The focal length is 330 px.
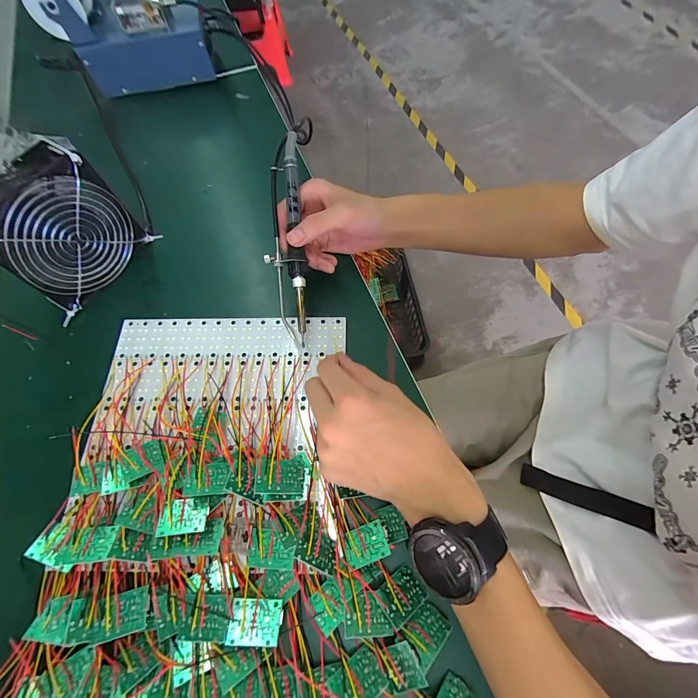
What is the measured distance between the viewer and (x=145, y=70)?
0.497 m

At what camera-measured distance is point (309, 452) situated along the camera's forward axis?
0.299 m

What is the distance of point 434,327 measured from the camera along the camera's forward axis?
1159mm

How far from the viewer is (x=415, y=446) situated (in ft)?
0.747

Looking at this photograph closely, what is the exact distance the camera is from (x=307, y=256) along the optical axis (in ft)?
1.096

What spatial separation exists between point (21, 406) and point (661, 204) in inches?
25.01

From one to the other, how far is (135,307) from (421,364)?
33.97 inches

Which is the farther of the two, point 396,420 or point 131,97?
point 131,97

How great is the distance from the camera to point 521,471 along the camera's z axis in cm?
40.0

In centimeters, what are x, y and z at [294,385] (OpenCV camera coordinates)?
(-5.3, 3.6, 32.4)

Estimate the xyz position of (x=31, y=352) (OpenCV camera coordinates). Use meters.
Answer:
(-0.334, 0.004, 0.348)

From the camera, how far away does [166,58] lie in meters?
0.487

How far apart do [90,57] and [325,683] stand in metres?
0.777

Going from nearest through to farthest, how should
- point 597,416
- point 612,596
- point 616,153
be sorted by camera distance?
point 612,596
point 597,416
point 616,153

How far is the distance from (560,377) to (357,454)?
0.323 meters

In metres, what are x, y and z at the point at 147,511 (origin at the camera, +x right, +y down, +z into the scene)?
(-0.165, 0.132, 0.271)

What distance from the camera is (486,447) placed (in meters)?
0.429

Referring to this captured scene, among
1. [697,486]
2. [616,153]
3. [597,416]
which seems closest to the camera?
[697,486]

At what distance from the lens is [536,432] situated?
40.6 cm

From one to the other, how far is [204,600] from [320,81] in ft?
7.766

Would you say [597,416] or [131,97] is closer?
[597,416]

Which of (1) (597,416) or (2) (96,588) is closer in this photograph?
(2) (96,588)

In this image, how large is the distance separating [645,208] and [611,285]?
117.3 cm
